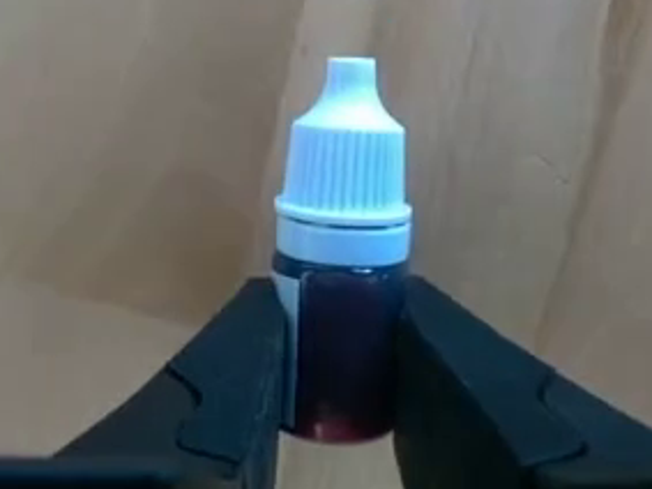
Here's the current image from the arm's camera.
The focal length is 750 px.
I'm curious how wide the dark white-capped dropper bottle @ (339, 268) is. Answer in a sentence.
I'd put it at 0.7 inches.
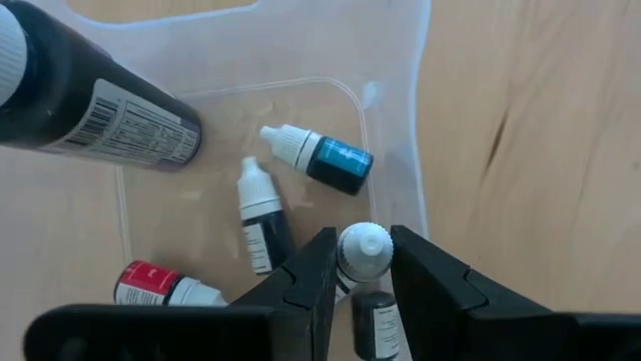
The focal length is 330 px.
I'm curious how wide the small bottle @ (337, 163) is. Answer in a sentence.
I'd put it at 0.7 inches.
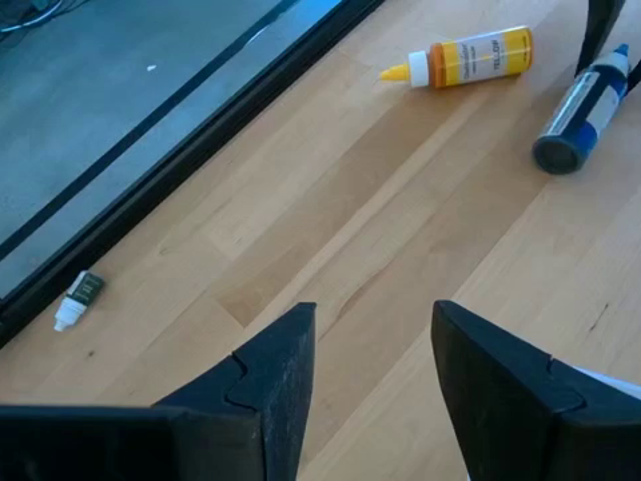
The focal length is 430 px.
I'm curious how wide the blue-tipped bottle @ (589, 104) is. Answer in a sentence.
I'd put it at 1.3 inches.
